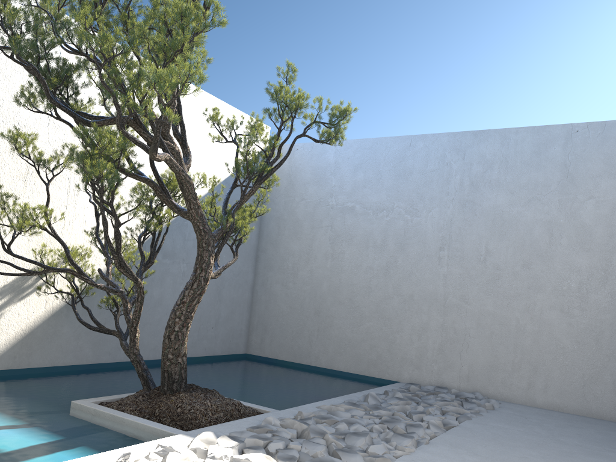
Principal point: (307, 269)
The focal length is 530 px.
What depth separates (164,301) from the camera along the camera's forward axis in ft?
18.6

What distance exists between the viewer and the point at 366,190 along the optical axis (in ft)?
20.5

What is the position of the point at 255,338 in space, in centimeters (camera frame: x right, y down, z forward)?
(-67, 90, 687)

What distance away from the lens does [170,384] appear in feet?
11.5

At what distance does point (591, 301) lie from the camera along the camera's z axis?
194 inches

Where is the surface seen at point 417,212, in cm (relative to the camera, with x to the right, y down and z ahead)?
(121, -63, 588)

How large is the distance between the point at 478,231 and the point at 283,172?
265 centimetres

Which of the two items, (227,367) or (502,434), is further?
(227,367)

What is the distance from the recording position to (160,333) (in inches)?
223

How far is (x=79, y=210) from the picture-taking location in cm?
474

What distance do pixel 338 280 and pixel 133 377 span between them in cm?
261

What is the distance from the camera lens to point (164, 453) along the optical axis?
257 cm

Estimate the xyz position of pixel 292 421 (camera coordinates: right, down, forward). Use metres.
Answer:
(-0.10, 0.96, 3.36)

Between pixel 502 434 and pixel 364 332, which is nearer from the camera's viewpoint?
pixel 502 434

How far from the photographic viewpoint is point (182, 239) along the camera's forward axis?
5.84 meters

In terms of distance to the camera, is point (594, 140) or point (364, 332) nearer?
point (594, 140)

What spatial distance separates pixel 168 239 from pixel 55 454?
3.31 m

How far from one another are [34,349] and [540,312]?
4.60m

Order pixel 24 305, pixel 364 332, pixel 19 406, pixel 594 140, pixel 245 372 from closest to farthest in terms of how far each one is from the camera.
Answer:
1. pixel 19 406
2. pixel 24 305
3. pixel 594 140
4. pixel 245 372
5. pixel 364 332

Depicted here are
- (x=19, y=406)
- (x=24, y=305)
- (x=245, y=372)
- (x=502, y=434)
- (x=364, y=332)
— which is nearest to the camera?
(x=19, y=406)

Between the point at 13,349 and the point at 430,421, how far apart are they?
131 inches

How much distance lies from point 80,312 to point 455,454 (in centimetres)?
345

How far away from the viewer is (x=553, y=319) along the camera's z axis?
507cm
